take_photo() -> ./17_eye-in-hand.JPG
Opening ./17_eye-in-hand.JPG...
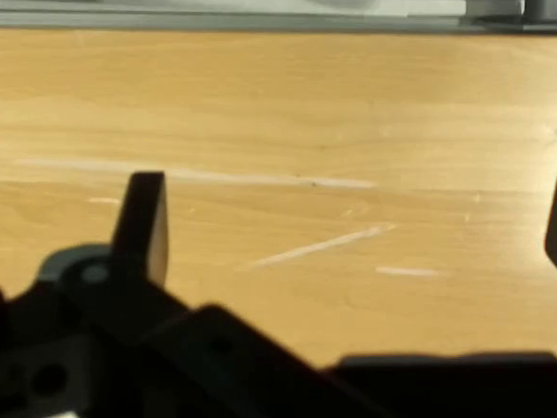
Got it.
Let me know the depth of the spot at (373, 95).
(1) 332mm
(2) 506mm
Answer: 1
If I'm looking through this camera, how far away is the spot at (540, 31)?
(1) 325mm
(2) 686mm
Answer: 1
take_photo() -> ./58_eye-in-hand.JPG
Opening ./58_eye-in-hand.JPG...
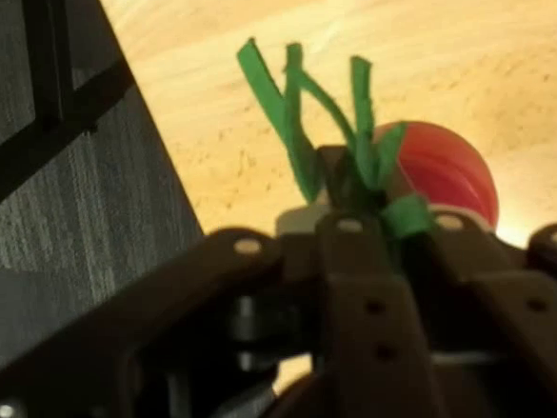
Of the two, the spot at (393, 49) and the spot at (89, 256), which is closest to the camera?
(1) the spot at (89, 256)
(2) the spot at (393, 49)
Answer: 2
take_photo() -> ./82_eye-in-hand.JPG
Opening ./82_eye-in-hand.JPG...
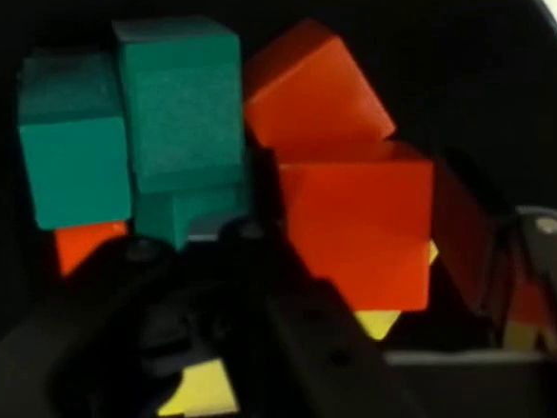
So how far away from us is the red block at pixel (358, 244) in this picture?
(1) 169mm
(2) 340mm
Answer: 1
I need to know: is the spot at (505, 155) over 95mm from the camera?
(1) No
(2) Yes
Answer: 2
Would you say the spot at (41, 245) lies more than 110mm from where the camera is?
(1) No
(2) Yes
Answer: 2
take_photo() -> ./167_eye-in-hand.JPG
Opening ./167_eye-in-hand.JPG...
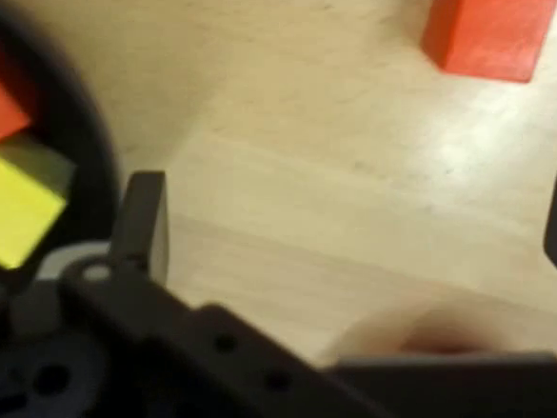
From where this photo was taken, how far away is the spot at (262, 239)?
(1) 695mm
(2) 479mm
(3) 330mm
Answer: 3
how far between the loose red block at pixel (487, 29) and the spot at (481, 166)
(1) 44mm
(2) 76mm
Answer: 2
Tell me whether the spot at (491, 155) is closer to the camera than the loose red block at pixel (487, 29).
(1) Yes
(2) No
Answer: 2
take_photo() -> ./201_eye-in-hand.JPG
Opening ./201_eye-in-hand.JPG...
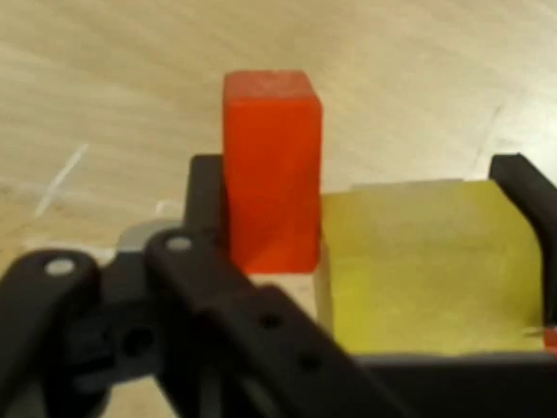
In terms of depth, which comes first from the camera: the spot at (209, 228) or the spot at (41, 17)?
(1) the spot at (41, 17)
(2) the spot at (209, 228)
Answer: 2
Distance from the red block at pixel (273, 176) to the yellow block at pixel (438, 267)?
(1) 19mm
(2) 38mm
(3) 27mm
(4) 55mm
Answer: 2
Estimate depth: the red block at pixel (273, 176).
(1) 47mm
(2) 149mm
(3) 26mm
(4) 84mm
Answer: 2
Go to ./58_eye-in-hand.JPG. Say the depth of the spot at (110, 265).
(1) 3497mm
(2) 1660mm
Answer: 2
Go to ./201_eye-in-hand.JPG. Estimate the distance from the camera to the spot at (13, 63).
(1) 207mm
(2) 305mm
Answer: 1
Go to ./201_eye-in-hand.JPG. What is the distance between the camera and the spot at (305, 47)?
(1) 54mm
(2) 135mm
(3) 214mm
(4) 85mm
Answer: 3
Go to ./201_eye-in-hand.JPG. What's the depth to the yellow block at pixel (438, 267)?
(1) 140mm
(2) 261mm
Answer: 1
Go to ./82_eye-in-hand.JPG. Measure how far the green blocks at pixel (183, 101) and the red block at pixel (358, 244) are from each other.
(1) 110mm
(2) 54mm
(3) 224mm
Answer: 2
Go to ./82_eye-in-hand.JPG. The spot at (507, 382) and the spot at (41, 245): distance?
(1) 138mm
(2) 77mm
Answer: 1
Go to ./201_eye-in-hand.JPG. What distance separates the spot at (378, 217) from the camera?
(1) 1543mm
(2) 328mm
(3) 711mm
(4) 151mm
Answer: 4
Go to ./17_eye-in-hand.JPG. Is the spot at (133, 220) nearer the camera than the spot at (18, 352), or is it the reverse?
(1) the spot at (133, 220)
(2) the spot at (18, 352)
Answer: 2
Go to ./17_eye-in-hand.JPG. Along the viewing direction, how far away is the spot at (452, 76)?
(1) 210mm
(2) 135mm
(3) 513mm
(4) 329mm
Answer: 4
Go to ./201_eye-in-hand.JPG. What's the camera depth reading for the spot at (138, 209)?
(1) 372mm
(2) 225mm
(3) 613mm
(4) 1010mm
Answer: 2
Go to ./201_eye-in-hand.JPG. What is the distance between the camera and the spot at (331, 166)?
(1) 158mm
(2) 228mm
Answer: 2
